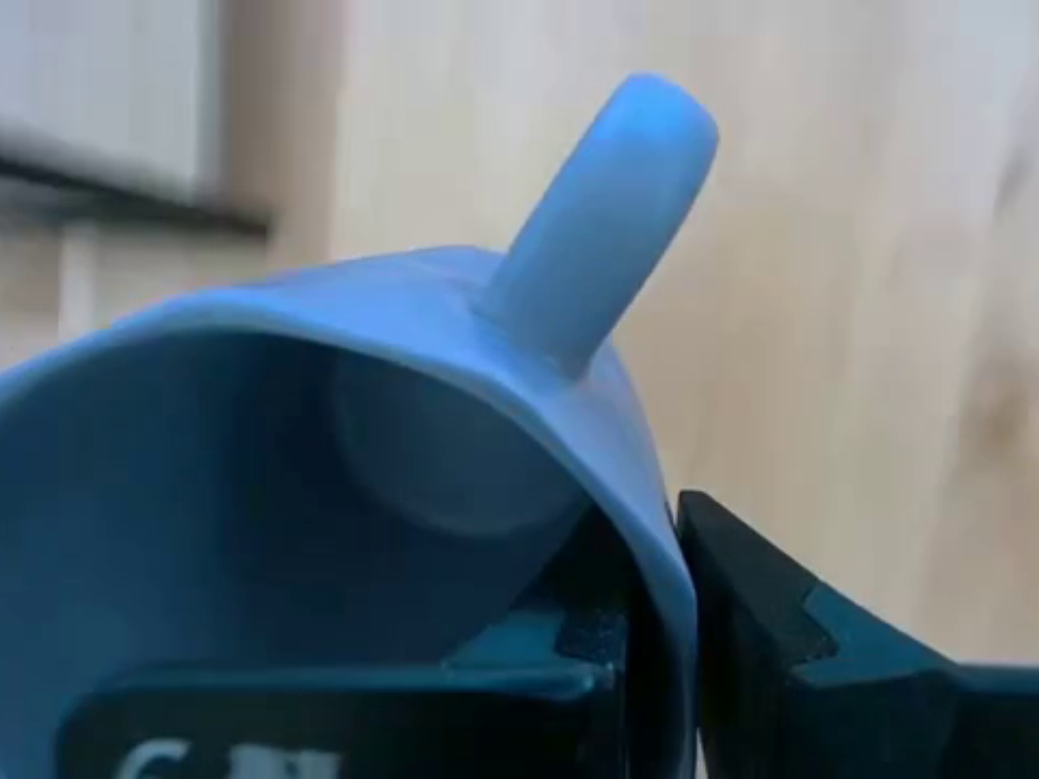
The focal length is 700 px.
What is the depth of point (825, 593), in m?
0.072
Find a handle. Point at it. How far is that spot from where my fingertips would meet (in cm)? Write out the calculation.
Where the fingertips would meet: at (649, 519), depth ≈ 11.0 cm
Handle: at (600, 217), depth ≈ 7.8 cm
Forward = object depth - fingertip depth = 7.8 - 11.0 = -3.2 cm
Right of the fingertips ≈ -0.8 cm
Down from the fingertips ≈ -3.9 cm
Distance = √(forward² + right² + down²) = √((-3.2)² + (-0.8)² + (-3.9)²) = 5.1 cm
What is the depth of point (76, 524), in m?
0.096
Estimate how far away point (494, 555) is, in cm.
14.4
